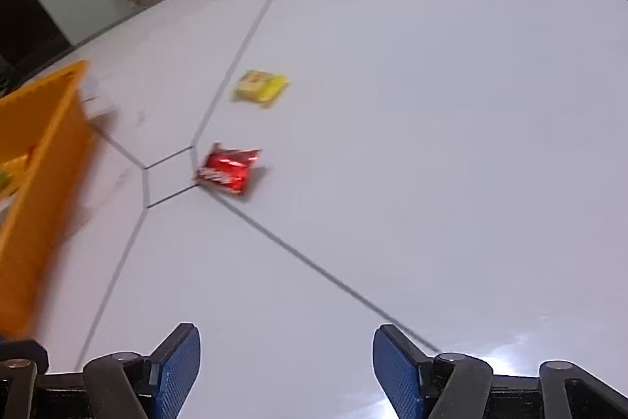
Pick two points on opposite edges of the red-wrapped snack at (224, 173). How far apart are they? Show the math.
Real size ≈ 2.8 cm
Opposite edges: (219, 187), (233, 150)
Apparent size = sqrt((233 - 219)^2 + (187 - 150)^2) = 40 px
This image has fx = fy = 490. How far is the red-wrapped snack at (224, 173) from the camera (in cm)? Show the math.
Distance from the camera = focal length * real size / apparent size = 490 * 2.8 / 40 = 34.3 cm
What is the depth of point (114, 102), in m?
0.48
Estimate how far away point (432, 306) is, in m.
0.24
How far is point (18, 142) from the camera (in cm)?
47.5
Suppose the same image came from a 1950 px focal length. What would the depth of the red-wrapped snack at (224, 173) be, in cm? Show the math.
Distance from the camera = focal length * real size / apparent size = 1950 * 2.8 / 40 = 136.5 cm
